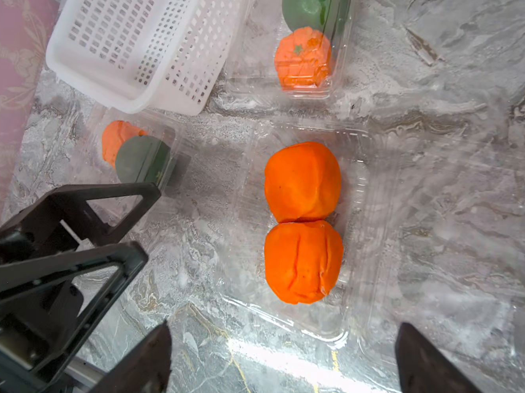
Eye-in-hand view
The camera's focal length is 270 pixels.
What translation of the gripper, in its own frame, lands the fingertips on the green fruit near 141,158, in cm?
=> left: 16.2 cm, down: 2.2 cm, forward: 22.7 cm
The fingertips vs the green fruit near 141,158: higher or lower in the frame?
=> lower
